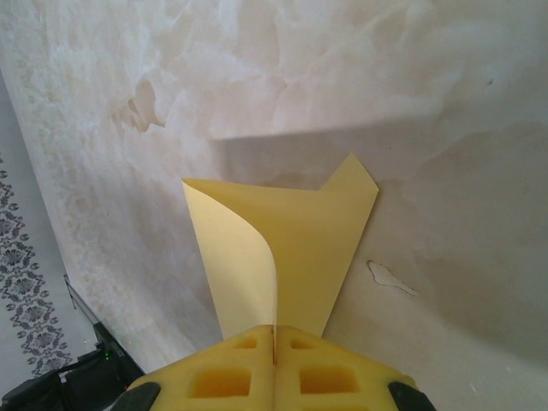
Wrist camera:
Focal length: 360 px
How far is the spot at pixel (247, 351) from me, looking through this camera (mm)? Its depth is about 75 mm.
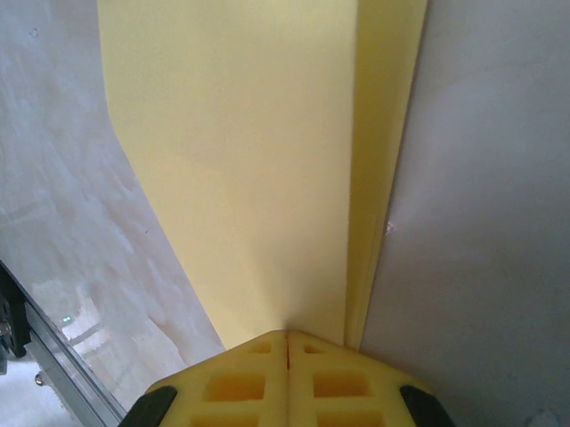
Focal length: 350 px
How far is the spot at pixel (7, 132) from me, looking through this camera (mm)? Its depth is about 186 mm.
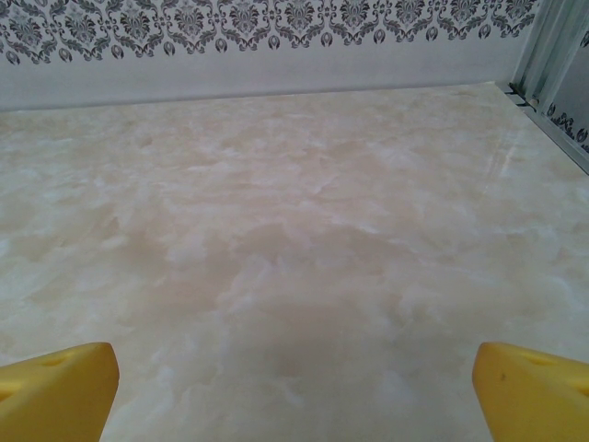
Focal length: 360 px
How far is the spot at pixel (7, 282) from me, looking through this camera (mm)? Its depth is about 229 mm.
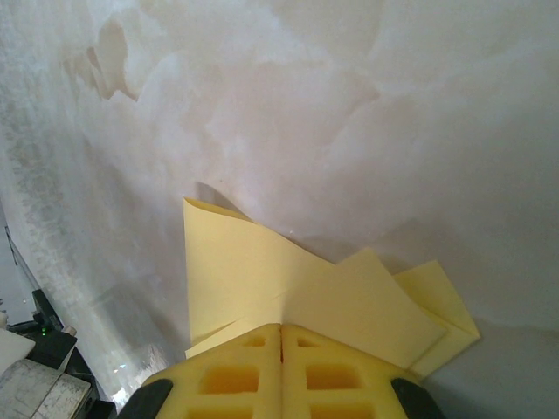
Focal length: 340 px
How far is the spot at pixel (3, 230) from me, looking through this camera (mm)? Its depth is about 596 mm.
